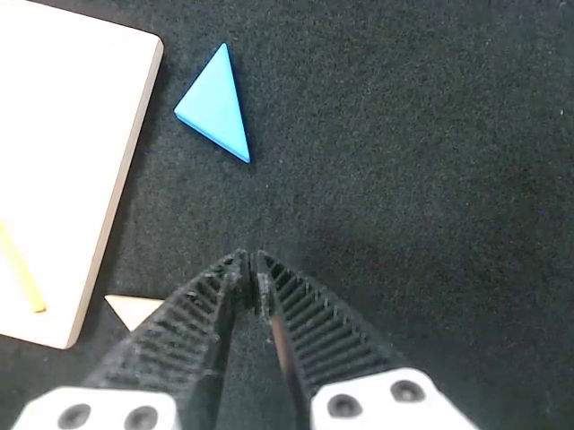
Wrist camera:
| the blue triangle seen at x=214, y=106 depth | 15.5 cm |
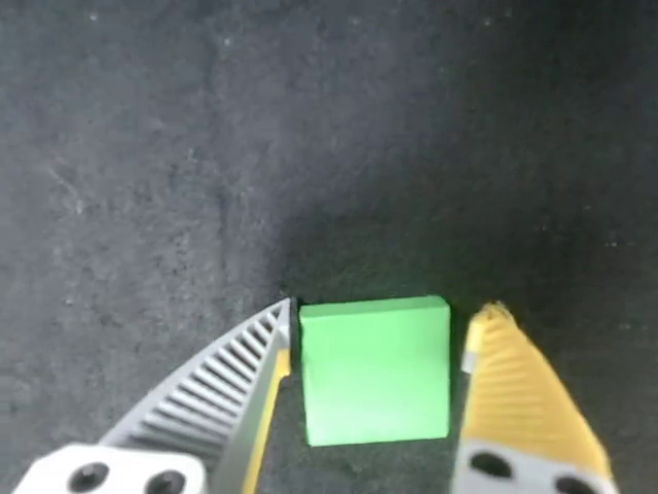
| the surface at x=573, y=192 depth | 12.3 cm |
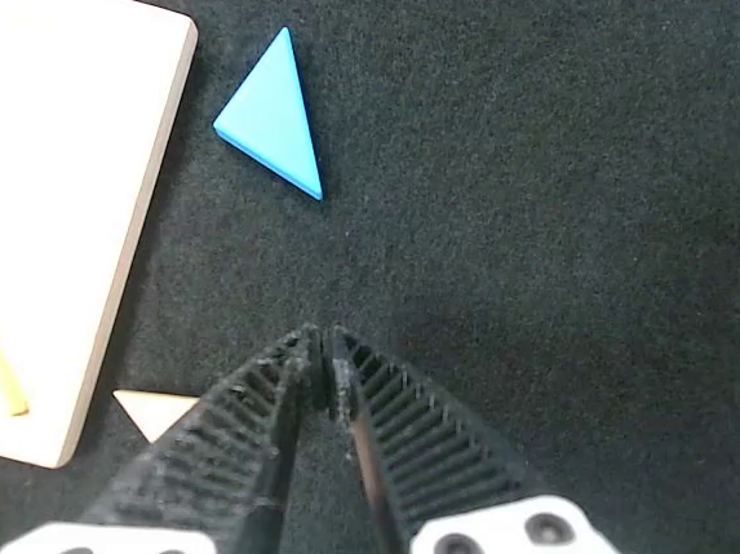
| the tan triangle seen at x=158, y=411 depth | 14.7 cm |
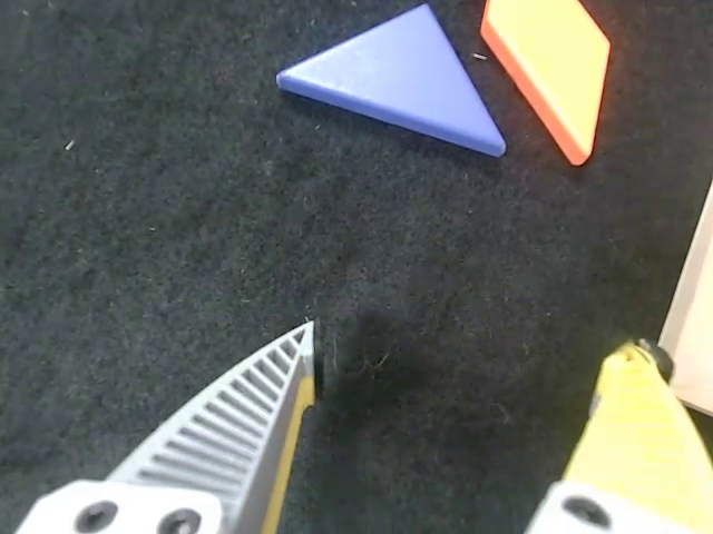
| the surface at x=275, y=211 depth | 14.3 cm |
